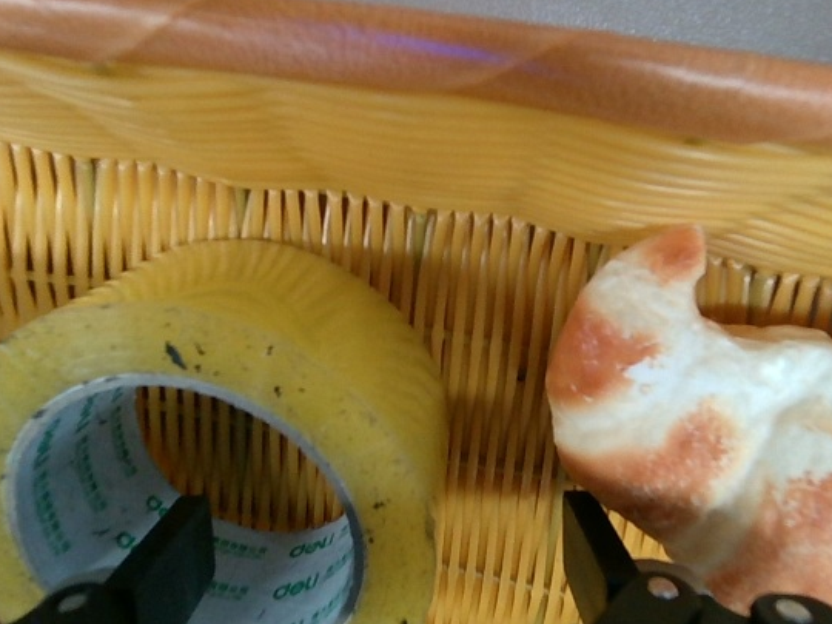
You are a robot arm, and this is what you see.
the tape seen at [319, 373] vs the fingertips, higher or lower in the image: higher
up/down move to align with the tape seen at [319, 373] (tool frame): 0.05m up
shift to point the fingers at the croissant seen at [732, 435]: 0.07m to the right, 0.04m up
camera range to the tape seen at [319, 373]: 0.11m
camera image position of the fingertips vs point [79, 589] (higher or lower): higher
